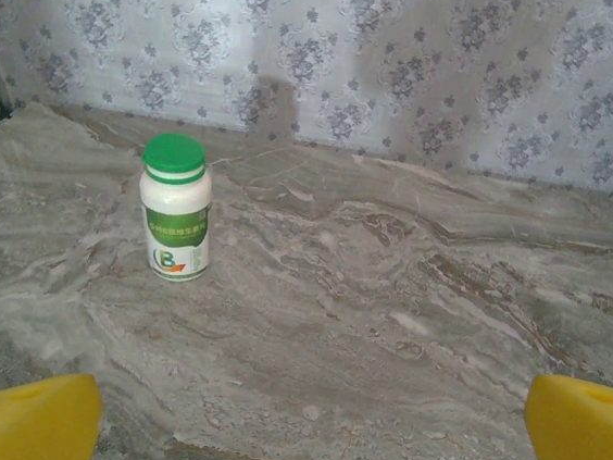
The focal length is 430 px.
which is nearer, the white bottle near (177,207) or the point at (27,442)
Answer in JSON.

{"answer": "point at (27,442)"}

does the point at (128,362) sit further than 20 cm away from the lens
Answer in JSON.

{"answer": true}

Please report the distance between the lens and the point at (113,7). [cm] A rough figure will do. Answer in JSON.

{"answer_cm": 46}

Hey, which is nearer the camera, the point at (69,361) or the point at (579,435)? Answer in JSON.

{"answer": "point at (579,435)"}

Please report the distance between the lens and the point at (395,236). [cm] A rough figure will do. Answer in JSON.

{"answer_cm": 43}

What's the range from the camera to the point at (368,45) in cm? A rough figure will do. Answer in JSON.

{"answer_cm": 47}

